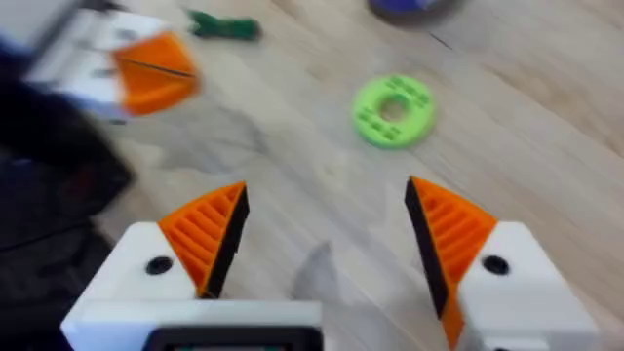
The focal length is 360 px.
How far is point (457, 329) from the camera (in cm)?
10.1
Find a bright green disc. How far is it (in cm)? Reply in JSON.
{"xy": [388, 133], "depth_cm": 39.8}
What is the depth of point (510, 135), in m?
0.395
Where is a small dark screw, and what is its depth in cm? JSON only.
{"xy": [161, 262], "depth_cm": 15.0}
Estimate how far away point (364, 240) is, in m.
0.390
